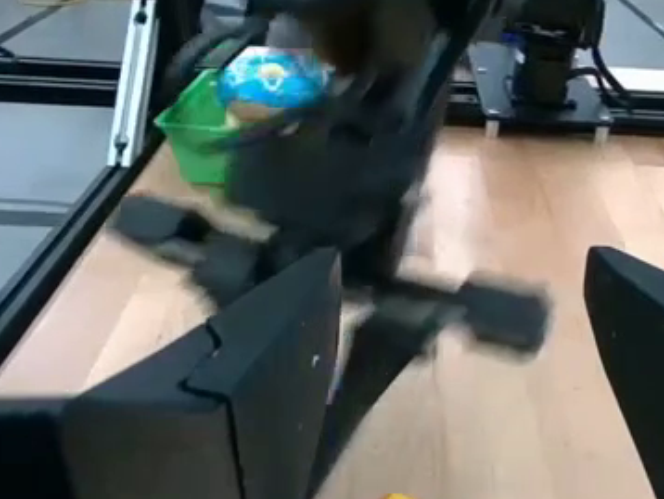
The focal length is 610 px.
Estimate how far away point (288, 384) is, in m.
0.077
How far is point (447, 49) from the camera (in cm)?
20.8
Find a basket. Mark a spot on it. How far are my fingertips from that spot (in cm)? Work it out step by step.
Where the fingertips would meet: pixel (473, 271), depth ≈ 10.9 cm
Basket: pixel (191, 121), depth ≈ 46.2 cm
Forward = object depth - fingertip depth = 46.2 - 10.9 = 35.3 cm
Right of the fingertips ≈ -18.1 cm
Down from the fingertips ≈ -5.5 cm
Distance = sqrt(forward^2 + right^2 + down^2) = sqrt(35.3^2 + (-18.1)^2 + (-5.5)^2) = 40.0 cm
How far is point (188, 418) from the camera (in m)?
0.053
